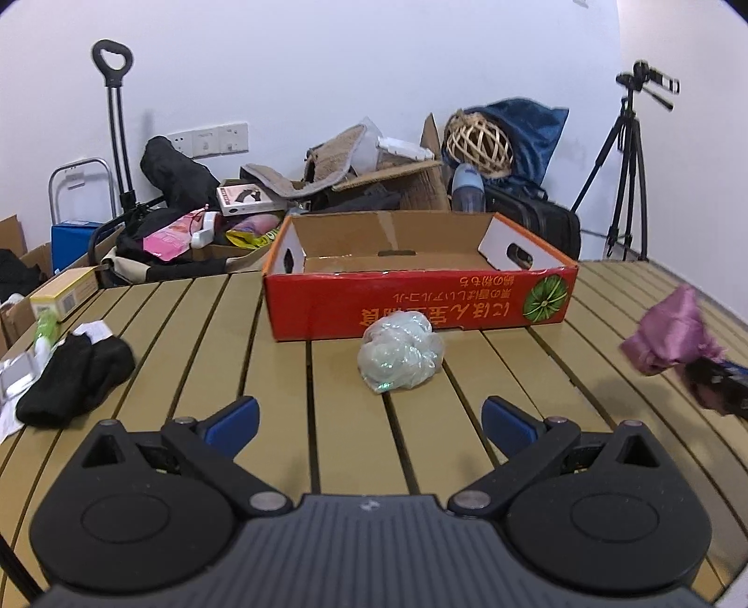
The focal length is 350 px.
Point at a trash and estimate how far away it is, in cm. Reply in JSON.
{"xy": [401, 353], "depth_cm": 26.1}
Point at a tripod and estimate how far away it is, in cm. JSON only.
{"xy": [627, 129], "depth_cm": 75.6}
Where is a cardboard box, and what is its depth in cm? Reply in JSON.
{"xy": [476, 271], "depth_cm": 32.6}
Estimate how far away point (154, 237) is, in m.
0.60
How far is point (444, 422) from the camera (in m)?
0.25
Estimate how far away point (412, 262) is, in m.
0.53
